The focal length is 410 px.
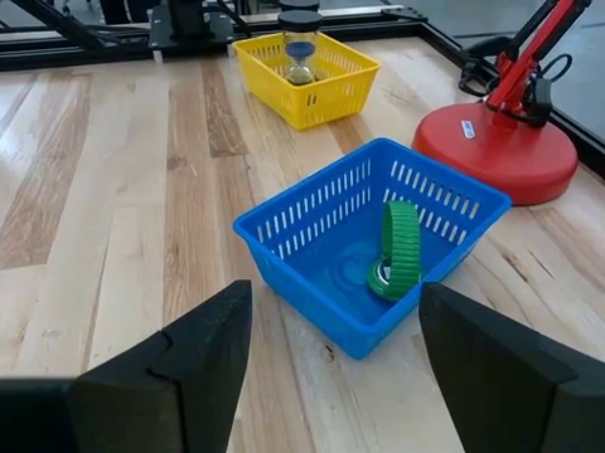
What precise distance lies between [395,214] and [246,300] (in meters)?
0.20

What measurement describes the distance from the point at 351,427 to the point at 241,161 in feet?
0.88

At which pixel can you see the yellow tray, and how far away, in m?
(323, 101), 0.430 m

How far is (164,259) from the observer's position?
309 mm

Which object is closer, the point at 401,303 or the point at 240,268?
the point at 401,303

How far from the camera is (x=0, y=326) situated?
264 millimetres

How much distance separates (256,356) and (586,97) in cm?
276.5

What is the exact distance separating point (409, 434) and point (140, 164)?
333 millimetres

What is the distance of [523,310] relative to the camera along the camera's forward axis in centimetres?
27.7

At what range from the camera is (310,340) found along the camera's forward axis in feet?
0.85

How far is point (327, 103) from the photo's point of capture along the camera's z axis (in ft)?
1.43

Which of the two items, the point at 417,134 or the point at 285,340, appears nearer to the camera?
the point at 285,340

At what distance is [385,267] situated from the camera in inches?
11.36

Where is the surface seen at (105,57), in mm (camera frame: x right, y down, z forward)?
(-288, -247, 591)

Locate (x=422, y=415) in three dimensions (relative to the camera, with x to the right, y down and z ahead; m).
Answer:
(0.066, 0.104, 0.224)

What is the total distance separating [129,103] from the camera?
0.50 meters

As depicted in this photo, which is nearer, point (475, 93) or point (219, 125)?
point (219, 125)

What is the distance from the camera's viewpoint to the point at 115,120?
46.9 centimetres
